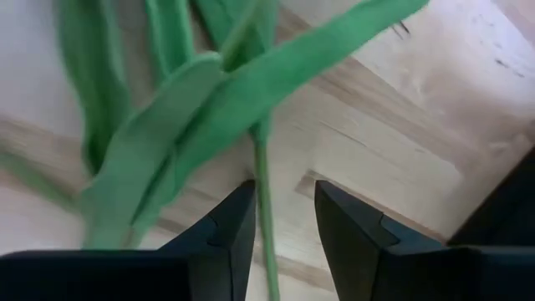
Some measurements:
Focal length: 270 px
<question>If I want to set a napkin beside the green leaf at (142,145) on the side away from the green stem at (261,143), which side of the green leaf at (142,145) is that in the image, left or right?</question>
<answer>left</answer>
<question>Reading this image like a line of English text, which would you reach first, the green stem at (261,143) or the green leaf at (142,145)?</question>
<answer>the green leaf</answer>
